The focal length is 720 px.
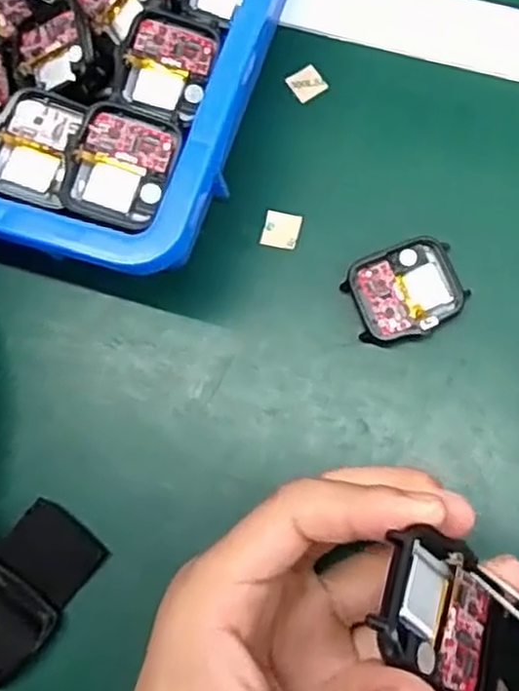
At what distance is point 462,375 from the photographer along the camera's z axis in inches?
11.79

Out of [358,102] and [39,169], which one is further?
[358,102]

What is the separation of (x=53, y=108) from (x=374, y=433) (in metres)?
0.18

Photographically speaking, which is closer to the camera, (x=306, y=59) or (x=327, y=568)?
(x=327, y=568)

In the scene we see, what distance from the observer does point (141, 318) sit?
0.32 meters

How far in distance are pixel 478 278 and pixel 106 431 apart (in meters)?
0.16

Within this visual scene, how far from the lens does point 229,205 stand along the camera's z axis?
0.33m

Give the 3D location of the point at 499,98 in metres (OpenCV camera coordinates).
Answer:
(0.114, -0.117, 0.317)

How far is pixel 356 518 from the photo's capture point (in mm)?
225

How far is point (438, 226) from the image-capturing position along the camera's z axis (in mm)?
313

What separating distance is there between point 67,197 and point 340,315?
118 millimetres

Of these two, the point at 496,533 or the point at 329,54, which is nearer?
the point at 496,533

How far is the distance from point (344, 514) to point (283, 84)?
203 millimetres

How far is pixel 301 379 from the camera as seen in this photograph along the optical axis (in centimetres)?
30.9

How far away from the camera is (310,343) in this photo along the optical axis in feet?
1.03

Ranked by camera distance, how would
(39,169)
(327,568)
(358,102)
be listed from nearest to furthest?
(327,568) → (39,169) → (358,102)

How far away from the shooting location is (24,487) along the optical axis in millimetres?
314

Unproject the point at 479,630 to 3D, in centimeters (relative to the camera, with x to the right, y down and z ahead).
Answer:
(6.5, 8.0, 22.2)

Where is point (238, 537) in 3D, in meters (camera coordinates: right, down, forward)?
(-0.004, 0.054, 0.235)

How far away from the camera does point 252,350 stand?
1.042 ft

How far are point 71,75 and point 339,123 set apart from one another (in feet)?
0.39

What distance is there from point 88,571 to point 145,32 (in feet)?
0.68

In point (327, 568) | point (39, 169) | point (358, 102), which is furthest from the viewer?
point (358, 102)
